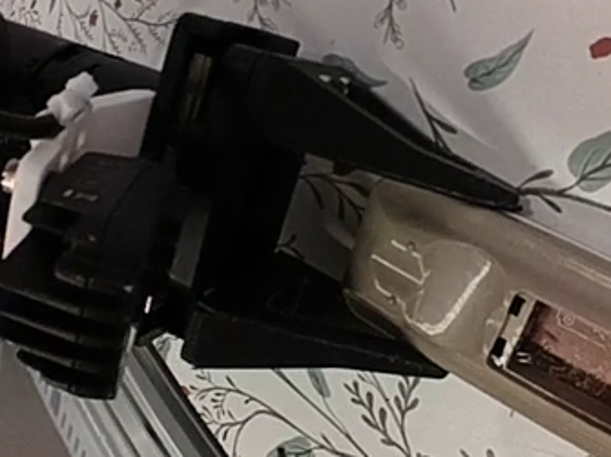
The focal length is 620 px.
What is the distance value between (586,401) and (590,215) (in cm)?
5.2

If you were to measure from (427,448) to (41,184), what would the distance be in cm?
15.7

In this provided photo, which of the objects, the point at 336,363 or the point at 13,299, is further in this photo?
the point at 336,363

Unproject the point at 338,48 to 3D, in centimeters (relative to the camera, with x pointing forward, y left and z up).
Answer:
(22.1, -1.2, 6.6)

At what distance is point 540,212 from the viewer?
0.172m

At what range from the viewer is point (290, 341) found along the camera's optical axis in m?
0.174

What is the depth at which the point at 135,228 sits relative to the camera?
0.329 feet

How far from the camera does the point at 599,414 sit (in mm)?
142

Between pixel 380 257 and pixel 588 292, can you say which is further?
pixel 380 257

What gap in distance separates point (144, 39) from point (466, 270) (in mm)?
230

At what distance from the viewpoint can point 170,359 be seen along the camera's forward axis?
1.024 feet

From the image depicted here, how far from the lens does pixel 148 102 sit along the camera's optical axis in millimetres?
164

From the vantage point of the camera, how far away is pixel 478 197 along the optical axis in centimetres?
16.3

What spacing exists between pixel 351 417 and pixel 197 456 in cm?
11.6

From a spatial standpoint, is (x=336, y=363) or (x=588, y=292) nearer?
(x=588, y=292)

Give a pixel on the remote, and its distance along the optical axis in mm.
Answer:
[482, 279], 157 mm

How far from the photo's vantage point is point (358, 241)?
0.183 meters

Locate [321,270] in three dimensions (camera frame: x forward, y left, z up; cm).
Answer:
(21.8, -0.6, -1.5)
